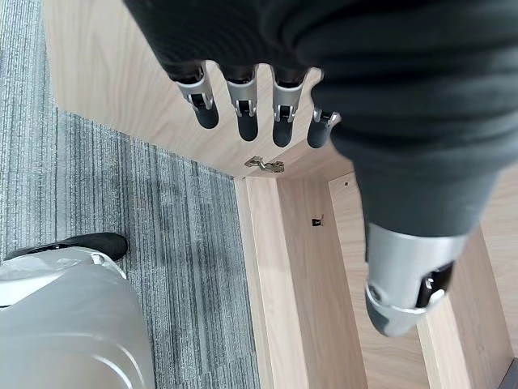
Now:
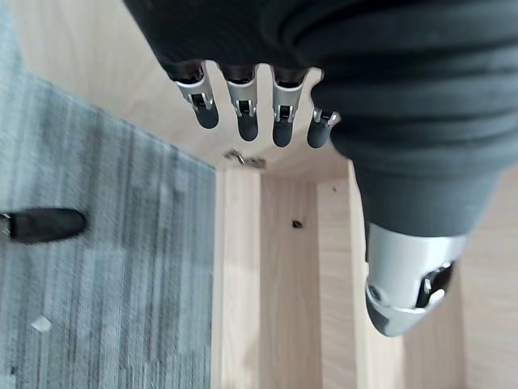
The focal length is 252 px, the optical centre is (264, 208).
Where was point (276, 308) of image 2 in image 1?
[312, 304]
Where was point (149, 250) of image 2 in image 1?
[186, 264]
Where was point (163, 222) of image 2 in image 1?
[194, 235]
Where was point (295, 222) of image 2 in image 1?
[314, 220]
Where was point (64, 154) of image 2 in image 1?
[98, 182]
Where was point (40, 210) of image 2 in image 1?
[85, 237]
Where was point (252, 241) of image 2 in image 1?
[280, 243]
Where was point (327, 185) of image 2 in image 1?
[338, 180]
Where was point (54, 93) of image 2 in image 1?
[81, 126]
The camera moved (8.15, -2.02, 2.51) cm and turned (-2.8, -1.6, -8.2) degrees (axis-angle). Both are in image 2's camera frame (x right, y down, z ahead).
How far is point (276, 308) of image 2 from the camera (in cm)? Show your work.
In image 1: (312, 304)
Lens distortion: small
With the camera's turn undone = (312, 304) rotated by (2.8, 1.6, 8.2) degrees = (305, 297)
Parallax in x = 305 - 276 = 29 px
Pixels from centre = 305 - 264 = 41 px
Depth = (focal length * move right - pixels from centre * move ahead) / parallax = (252 * 8.15 - 41 * 2.51) / 29 = (2053.8 - 102.91) / 29 = 1950.89 / 29 = 67.3 cm
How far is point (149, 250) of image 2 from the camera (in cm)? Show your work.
In image 1: (186, 264)
Lens distortion: small
With the camera's turn undone = (186, 264) rotated by (2.8, 1.6, 8.2) degrees = (188, 240)
Parallax in x = 188 - 149 = 39 px
Pixels from centre = 188 - 264 = -76 px
Depth = (focal length * move right - pixels from centre * move ahead) / parallax = (252 * 8.15 - (-76) * 2.51) / 39 = (2053.8 - (-190.76)) / 39 = 2244.56 / 39 = 57.6 cm
